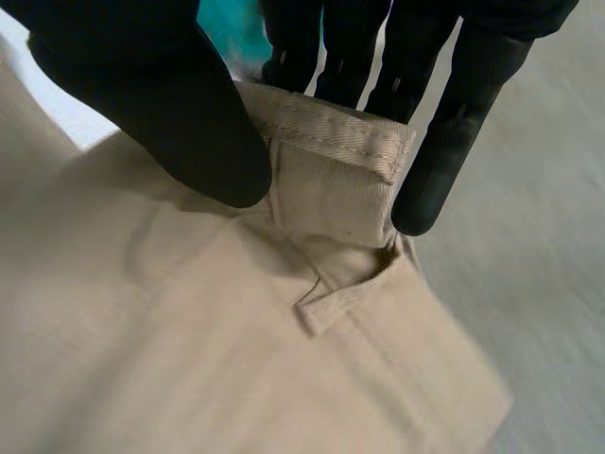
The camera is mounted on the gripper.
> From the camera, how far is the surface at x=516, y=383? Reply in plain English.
Looking through the camera, the surface at x=516, y=383 is about 20.5 inches away.
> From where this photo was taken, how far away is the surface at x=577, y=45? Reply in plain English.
In camera coordinates, the surface at x=577, y=45 has a depth of 27.9 inches.
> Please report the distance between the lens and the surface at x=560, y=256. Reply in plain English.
The photo places the surface at x=560, y=256 at a depth of 22.4 inches.
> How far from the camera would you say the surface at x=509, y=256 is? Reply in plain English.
The distance between the camera and the surface at x=509, y=256 comes out to 23.4 inches.
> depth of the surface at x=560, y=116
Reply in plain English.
The surface at x=560, y=116 lies at roughly 26.0 inches from the camera.
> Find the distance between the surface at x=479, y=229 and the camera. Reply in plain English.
From the look of it, the surface at x=479, y=229 is 24.8 inches from the camera.
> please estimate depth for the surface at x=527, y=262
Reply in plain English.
The photo places the surface at x=527, y=262 at a depth of 22.9 inches.
